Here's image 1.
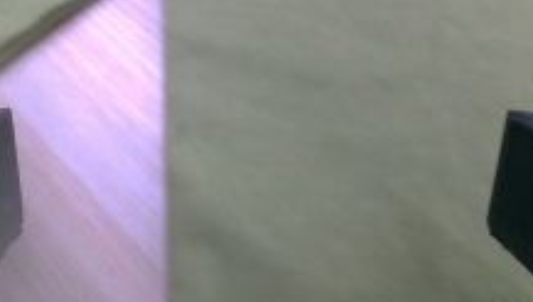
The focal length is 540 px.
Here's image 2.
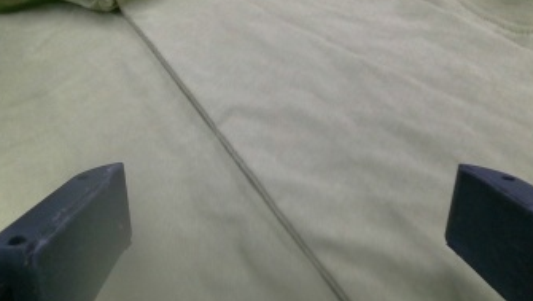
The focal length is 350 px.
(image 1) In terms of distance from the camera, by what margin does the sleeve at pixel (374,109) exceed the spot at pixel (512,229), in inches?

1.8

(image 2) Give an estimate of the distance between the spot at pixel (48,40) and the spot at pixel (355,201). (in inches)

6.9

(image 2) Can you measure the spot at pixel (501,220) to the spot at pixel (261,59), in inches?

4.7

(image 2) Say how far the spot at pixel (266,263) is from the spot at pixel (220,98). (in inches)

2.9

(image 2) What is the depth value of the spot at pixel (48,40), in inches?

7.1

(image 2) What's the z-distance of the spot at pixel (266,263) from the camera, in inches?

4.5

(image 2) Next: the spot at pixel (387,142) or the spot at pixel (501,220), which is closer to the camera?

spot at pixel (501,220)

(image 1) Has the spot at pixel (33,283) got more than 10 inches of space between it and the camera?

Nope

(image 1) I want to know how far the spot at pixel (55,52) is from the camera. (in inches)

5.4

